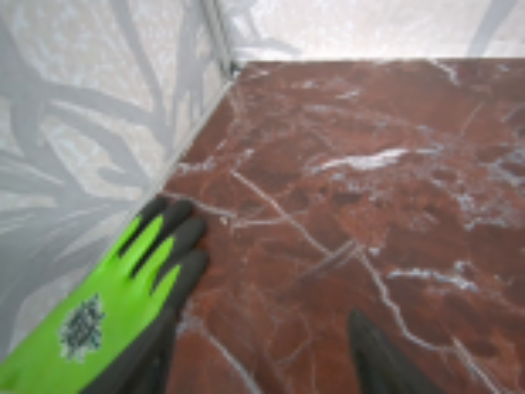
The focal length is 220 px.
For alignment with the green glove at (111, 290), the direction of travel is left.
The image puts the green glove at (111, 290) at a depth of 183 millimeters.
